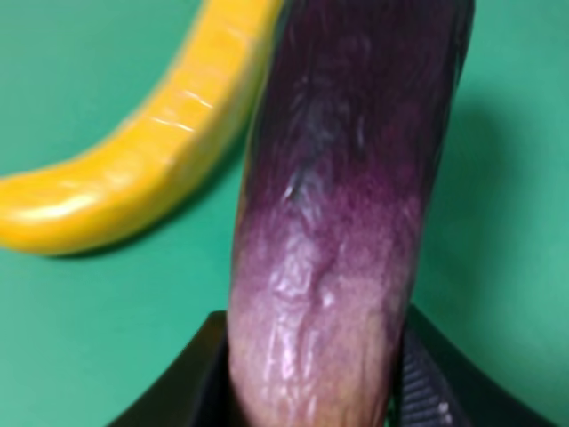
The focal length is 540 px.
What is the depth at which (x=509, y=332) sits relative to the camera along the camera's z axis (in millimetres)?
213

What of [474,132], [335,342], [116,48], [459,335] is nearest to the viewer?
[335,342]

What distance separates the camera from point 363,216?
91 mm

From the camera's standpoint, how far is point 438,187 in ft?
0.767

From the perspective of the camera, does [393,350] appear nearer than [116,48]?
Yes

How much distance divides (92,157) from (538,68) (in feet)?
0.658

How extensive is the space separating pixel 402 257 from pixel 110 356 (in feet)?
0.524

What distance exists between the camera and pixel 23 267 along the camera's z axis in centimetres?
23.0

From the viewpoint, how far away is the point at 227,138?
0.234 metres

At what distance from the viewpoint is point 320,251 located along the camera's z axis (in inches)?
3.52

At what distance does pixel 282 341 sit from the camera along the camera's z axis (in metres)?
0.090

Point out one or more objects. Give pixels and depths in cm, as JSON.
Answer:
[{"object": "eggplant", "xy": [342, 213], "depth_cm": 9.0}]

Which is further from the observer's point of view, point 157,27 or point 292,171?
point 157,27

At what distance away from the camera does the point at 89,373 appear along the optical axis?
21.5 cm

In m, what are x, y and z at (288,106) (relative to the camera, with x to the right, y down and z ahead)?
(0.001, -0.018, 0.094)

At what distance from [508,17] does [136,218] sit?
19.6cm

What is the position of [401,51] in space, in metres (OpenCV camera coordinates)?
(0.020, -0.027, 0.093)

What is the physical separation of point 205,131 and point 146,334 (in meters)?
0.086
